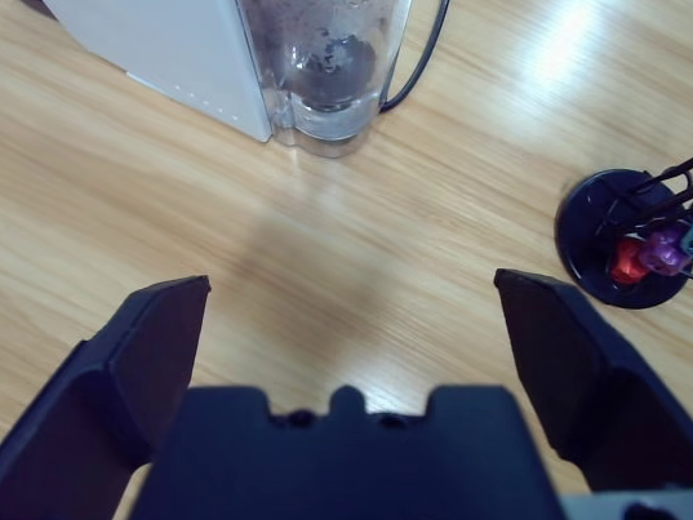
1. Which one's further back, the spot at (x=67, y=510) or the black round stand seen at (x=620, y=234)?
black round stand seen at (x=620, y=234)
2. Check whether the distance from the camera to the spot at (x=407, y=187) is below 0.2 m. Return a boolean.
False
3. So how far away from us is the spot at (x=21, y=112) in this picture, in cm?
30
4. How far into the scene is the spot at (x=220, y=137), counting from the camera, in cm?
30
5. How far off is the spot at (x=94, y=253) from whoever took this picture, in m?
0.28
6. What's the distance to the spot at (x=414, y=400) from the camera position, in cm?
27
